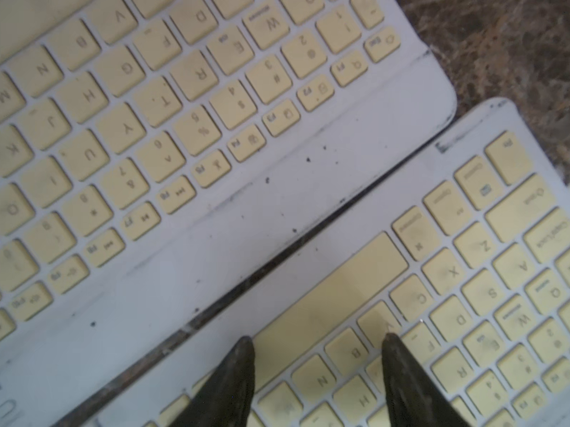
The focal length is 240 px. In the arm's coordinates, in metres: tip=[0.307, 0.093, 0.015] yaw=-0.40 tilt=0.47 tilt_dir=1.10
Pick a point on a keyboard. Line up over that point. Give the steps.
Keyboard: at (466, 260)
Where the gripper would land: (319, 342)
Error right in the image ≈ 0.063 m
Error up in the image ≈ 0.032 m
Image right, in the arm's axes = (cos(yaw), sin(yaw)) = (cos(-0.40), sin(-0.40)) = (0.921, -0.389)
Image up, in the arm's axes = (-sin(yaw), cos(yaw)) = (0.389, 0.921)
Move = error right × image right + error up × image up = 0.063 × (0.921, -0.389) + 0.032 × (0.389, 0.921) = (0.070, 0.005) m
New position = tip + move = (0.307, 0.093) + (0.070, 0.005) = (0.377, 0.098) m
Distance to move = √(0.070² + 0.005²) = 0.070 m
Already lined up (within 0.02 m)? 0.070 ≥ 0.02, so no
